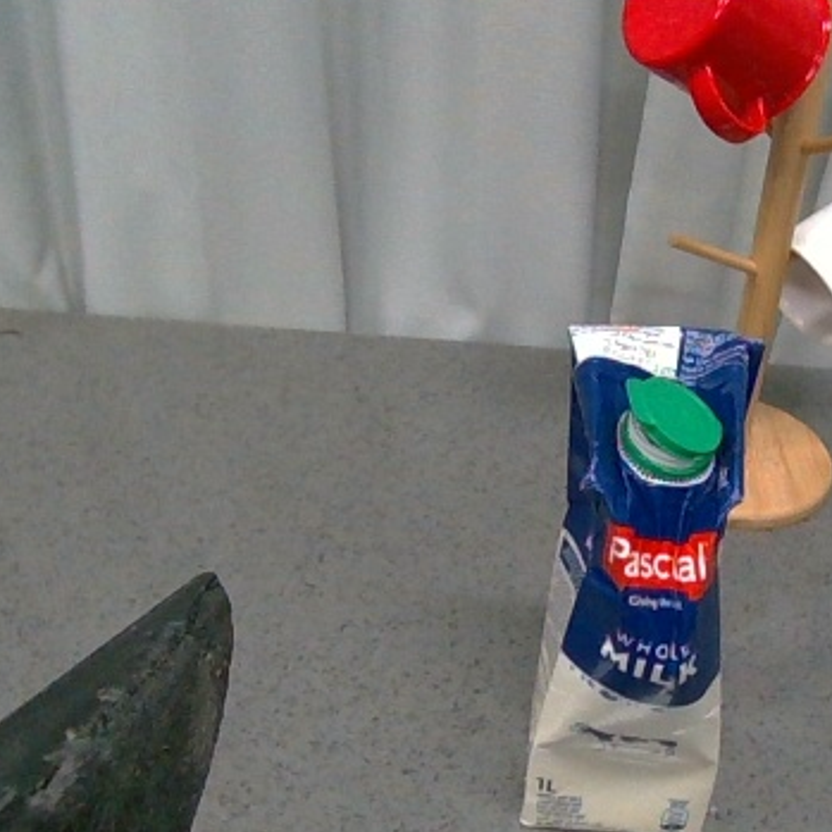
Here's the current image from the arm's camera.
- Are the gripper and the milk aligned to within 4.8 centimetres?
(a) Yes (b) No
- b
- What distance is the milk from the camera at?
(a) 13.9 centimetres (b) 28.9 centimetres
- b
